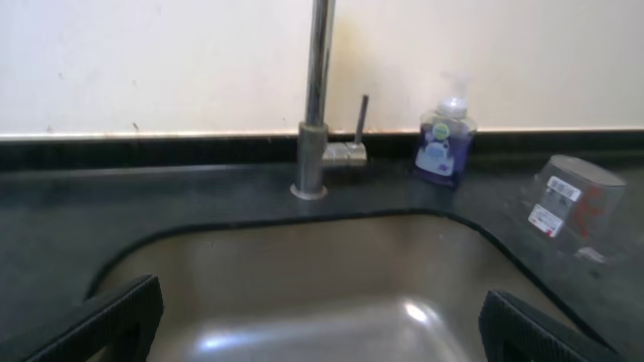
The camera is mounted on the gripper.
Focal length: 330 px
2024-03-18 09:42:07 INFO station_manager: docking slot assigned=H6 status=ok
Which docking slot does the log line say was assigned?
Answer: The assigned docking slot was H6.
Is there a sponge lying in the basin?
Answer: No, there isn't.
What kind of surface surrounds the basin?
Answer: The basin is set into a dark countertop.
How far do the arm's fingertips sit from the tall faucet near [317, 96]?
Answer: It measures 0.315 metres.
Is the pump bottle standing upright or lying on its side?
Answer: Standing upright.
